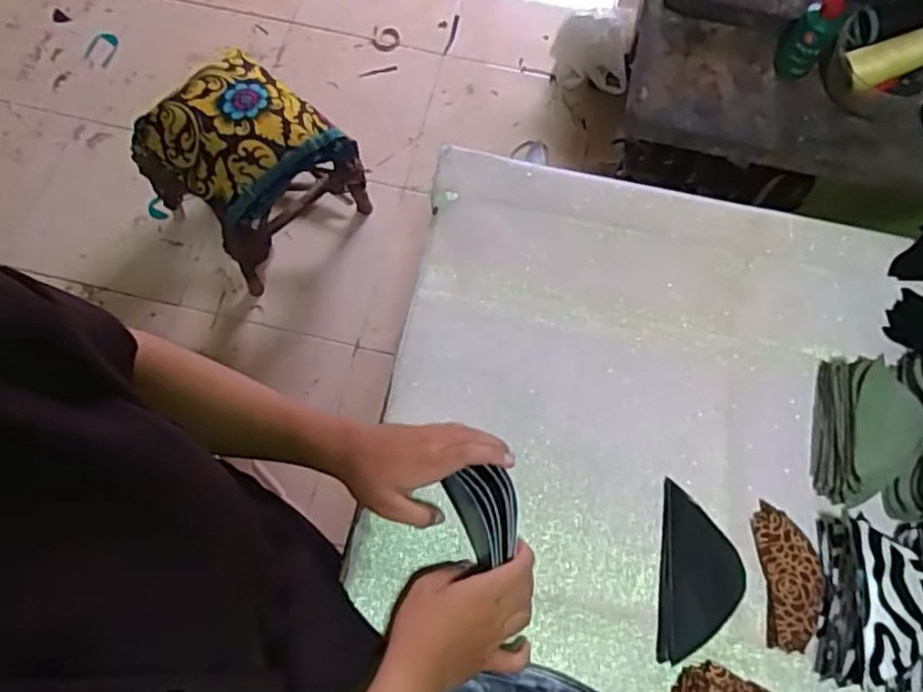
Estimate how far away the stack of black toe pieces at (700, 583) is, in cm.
56.1
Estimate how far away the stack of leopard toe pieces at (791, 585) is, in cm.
55.8
